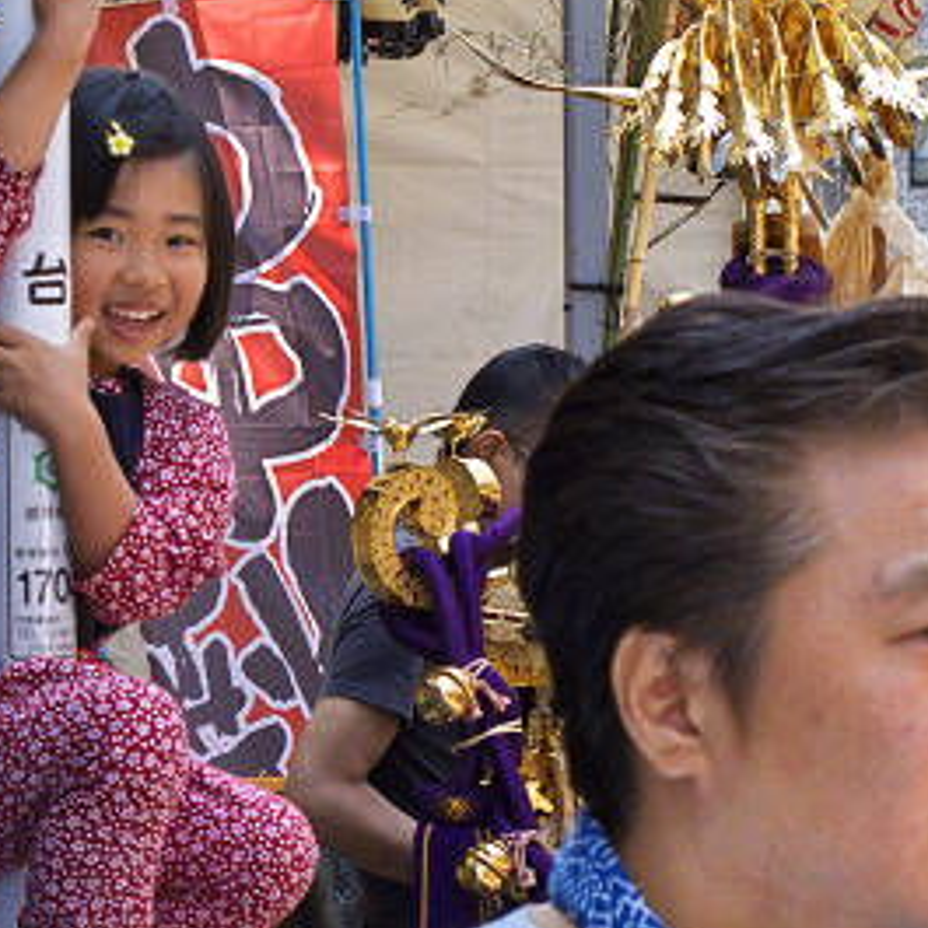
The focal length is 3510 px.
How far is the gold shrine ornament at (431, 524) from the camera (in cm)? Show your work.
Edge pixels: (414, 460), (414, 606)
Real span ≈ 21.5 cm
Span in pixels = 606 - 460 = 146 px
Depth = focal length · real span / span in pixels = 3510 · 21.5 / 146 = 516.9 cm
